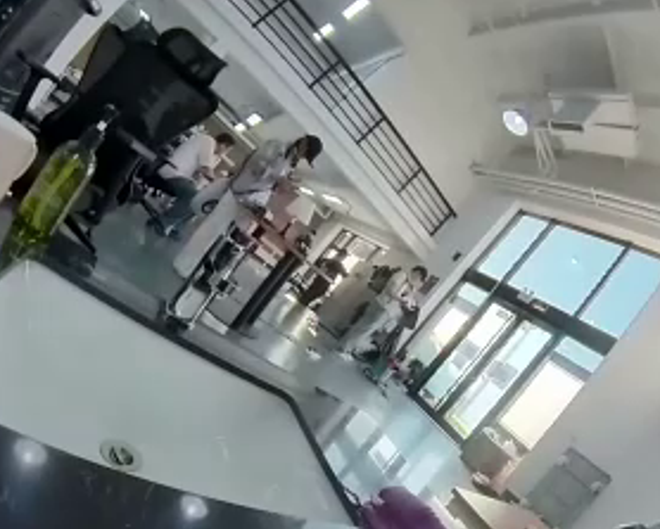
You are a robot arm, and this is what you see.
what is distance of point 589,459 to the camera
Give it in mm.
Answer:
2626 mm
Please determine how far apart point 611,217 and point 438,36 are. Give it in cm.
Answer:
380.4 cm
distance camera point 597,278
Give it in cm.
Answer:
411.1 cm
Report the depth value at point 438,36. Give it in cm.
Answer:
527.2 cm
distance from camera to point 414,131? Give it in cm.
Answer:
605.2 cm
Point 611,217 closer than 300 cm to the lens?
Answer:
no
